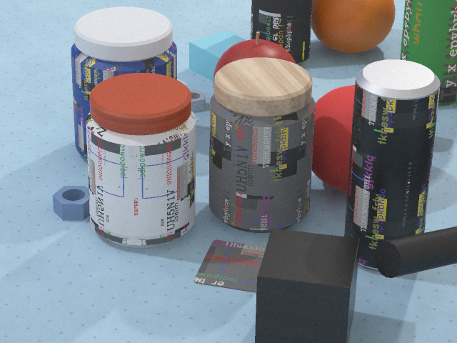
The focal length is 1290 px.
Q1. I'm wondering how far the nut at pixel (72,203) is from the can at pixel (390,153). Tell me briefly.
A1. My estimate is 0.233 m.

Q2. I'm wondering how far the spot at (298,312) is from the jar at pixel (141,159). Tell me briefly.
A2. My estimate is 0.154 m.

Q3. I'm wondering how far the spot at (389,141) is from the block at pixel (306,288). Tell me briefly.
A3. My estimate is 0.117 m.

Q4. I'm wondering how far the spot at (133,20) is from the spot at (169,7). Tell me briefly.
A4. My estimate is 0.302 m.

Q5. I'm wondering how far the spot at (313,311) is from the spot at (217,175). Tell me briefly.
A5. My estimate is 0.162 m.

